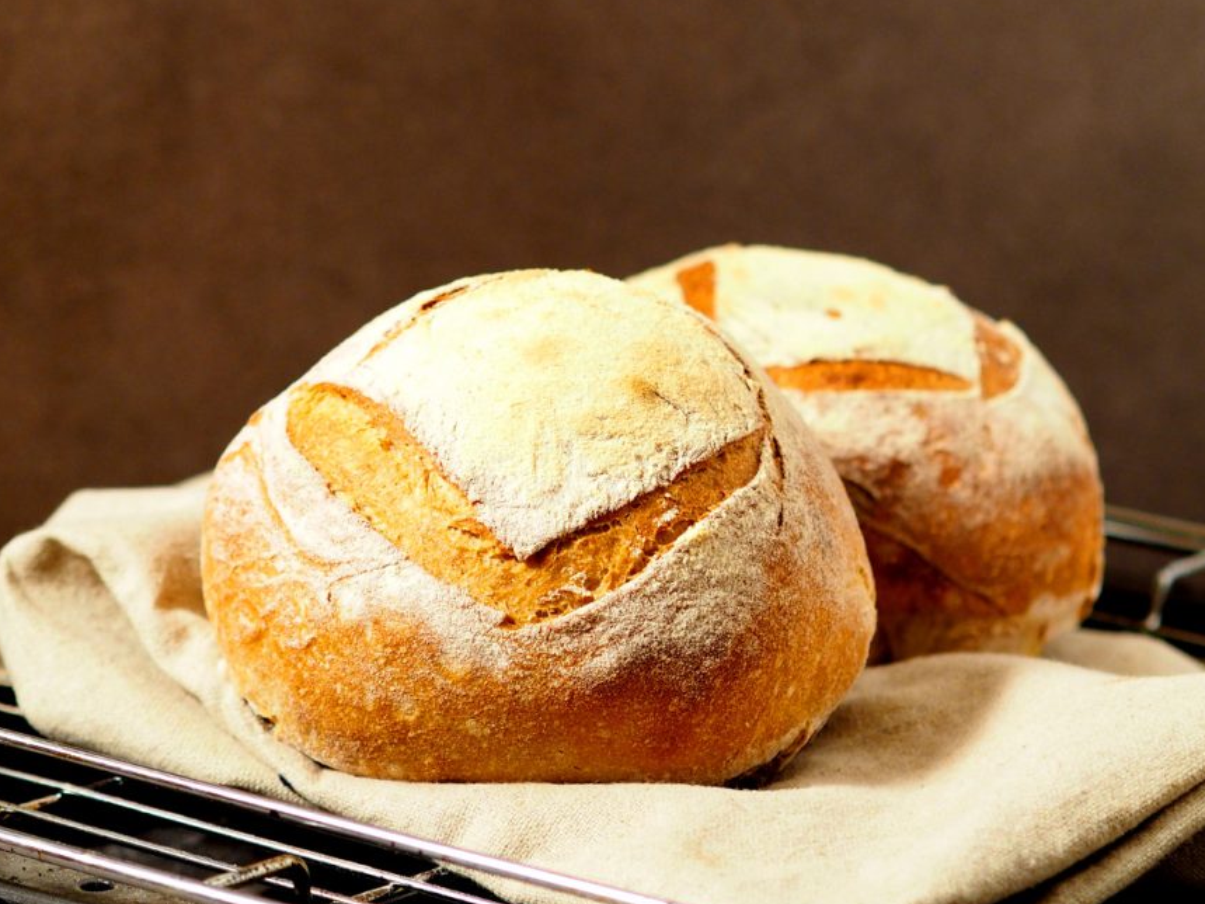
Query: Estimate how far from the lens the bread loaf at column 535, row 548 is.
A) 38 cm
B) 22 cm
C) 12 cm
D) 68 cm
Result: D) 68 cm
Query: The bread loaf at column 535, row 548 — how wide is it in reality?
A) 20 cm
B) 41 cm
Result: A) 20 cm
